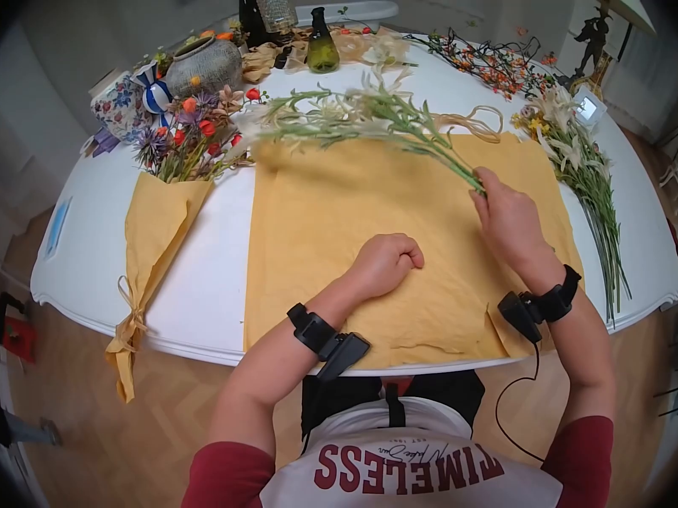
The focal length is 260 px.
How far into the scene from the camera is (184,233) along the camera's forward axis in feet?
1.23

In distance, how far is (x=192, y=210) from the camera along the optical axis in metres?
0.39

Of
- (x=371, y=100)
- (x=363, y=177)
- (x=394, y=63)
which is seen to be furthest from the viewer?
(x=394, y=63)

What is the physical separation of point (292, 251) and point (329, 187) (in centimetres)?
12.7

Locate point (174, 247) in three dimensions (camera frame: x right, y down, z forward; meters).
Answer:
(-0.268, -0.010, 0.365)

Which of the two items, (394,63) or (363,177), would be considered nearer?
(363,177)

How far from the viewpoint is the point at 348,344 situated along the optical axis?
0.29 metres

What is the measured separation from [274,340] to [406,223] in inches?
9.65

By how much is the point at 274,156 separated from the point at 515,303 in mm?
436

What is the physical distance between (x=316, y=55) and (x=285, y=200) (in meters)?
0.49

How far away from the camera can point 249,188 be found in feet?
1.44

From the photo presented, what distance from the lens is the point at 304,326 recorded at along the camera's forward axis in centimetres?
28.0

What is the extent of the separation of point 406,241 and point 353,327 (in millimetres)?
128

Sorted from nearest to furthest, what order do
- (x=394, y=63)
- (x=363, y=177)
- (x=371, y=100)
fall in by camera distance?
(x=371, y=100) → (x=363, y=177) → (x=394, y=63)

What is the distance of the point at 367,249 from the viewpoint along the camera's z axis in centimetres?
32.2

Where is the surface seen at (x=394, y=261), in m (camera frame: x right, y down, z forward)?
(0.064, 0.009, 0.300)

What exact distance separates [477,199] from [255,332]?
1.090 feet

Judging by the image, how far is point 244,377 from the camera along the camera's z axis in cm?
25.2

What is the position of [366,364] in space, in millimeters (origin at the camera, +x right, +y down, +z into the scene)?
(35, 140, 307)

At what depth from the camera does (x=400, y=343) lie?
0.30m

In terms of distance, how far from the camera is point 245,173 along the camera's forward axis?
18.01 inches
